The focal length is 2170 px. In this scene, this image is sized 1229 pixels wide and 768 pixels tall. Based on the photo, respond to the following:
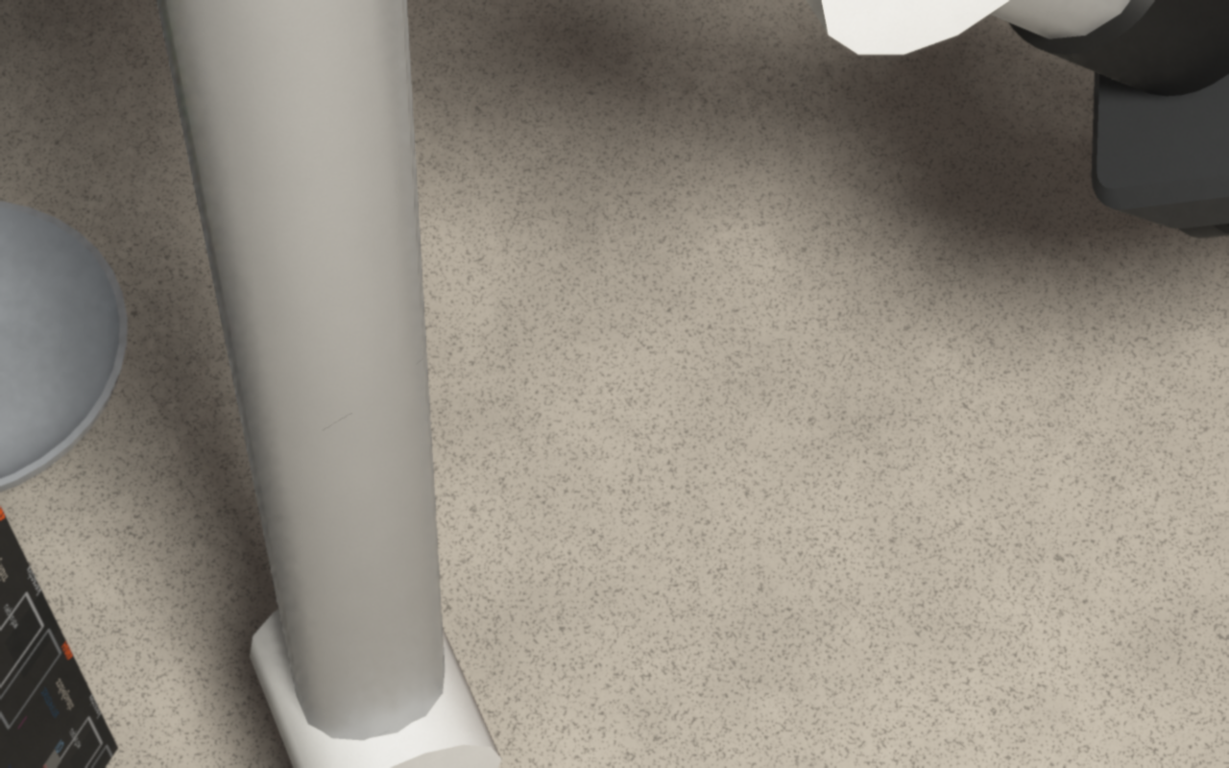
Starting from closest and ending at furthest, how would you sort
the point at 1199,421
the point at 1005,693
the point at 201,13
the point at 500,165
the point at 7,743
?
the point at 201,13
the point at 7,743
the point at 1005,693
the point at 1199,421
the point at 500,165

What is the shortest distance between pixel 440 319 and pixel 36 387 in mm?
164

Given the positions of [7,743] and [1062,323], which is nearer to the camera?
[7,743]

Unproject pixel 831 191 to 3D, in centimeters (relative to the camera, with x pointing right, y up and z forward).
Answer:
(9.3, 8.3, 93.1)

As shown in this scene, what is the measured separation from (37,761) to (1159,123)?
435 millimetres

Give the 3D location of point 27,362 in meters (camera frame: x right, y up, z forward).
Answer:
(-0.237, 0.009, 0.877)

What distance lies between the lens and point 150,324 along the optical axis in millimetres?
892

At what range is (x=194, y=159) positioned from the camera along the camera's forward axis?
1.281 ft

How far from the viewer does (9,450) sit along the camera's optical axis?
33.68 inches

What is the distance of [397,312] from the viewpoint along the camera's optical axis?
0.427 metres

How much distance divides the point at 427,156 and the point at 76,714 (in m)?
0.305

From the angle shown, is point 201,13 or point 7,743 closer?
point 201,13

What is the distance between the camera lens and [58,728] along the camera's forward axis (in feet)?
2.419

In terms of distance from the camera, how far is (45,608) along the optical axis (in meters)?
0.690

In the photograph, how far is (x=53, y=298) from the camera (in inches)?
34.82

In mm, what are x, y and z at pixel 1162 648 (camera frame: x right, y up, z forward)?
(207, -100, 822)

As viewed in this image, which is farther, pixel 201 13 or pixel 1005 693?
pixel 1005 693

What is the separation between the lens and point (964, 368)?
88.6 cm

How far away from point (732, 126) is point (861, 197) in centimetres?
6.6

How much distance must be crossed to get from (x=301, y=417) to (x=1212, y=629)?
1.598 ft

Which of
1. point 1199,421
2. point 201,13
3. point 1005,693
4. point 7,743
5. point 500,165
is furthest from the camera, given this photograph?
point 500,165

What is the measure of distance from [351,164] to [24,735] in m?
0.397

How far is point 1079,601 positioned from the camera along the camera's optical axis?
831 millimetres
